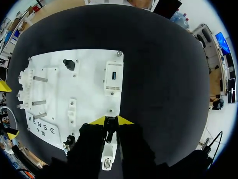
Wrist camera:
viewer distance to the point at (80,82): 0.14 metres
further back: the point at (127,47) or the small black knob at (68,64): the point at (127,47)
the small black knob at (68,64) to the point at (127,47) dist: 0.12 metres
